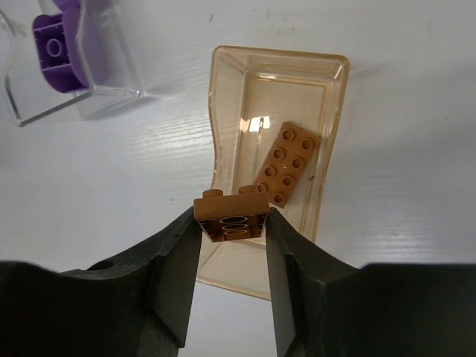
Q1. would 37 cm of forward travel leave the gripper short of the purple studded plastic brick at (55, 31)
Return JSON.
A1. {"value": false}

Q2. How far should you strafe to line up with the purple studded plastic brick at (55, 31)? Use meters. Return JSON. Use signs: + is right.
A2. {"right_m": -0.141}

